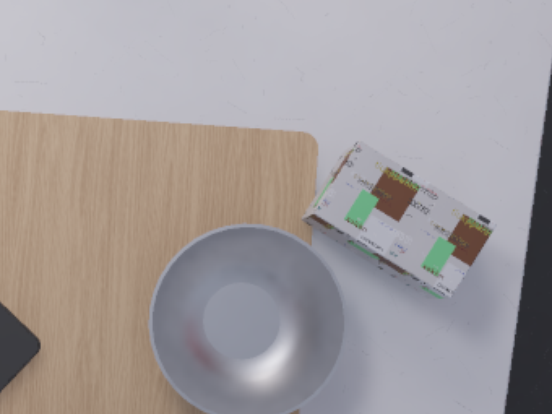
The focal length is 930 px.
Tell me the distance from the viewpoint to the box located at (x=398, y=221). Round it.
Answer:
78cm
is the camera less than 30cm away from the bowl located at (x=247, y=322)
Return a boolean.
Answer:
False
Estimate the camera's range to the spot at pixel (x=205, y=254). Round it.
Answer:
79cm
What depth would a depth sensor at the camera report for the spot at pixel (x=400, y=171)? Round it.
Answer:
79cm
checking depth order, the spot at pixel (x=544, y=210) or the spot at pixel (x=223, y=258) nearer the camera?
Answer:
The spot at pixel (x=223, y=258)
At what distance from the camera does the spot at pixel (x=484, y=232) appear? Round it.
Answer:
79cm
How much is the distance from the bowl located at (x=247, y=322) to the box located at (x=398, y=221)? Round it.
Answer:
15cm
